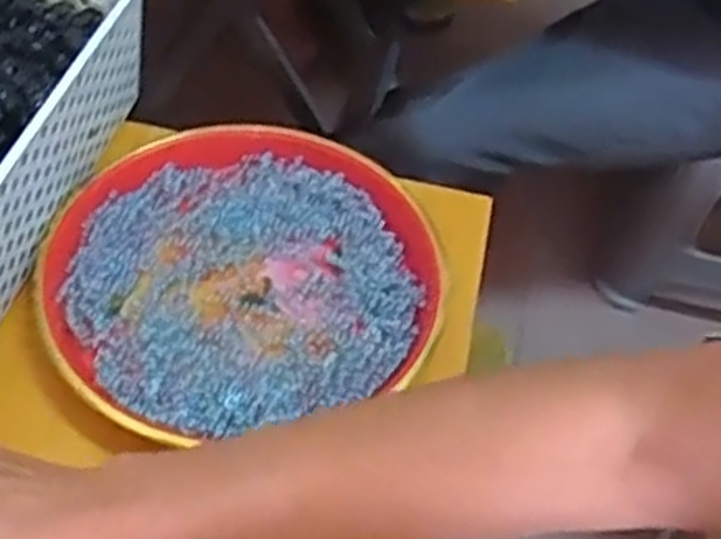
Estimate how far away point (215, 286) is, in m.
0.53
